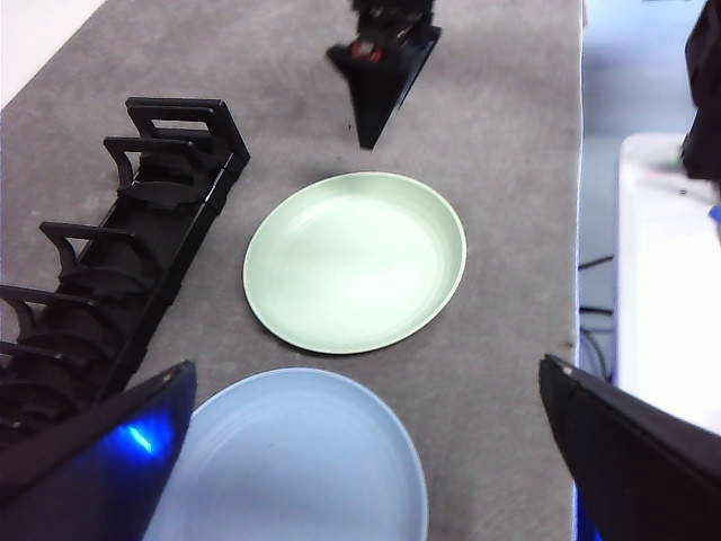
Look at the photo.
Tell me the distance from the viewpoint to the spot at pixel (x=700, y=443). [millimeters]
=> Around 87 mm.
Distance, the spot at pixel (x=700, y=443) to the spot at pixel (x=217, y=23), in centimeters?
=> Somewhere around 85.3 cm.
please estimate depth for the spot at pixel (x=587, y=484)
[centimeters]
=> It's 11.1 cm away.
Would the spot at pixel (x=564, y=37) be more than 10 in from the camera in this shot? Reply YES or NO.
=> YES
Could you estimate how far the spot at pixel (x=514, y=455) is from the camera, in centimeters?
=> The camera is 35.7 cm from the spot at pixel (x=514, y=455).
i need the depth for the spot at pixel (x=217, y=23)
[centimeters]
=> Estimated at 78.1 cm.
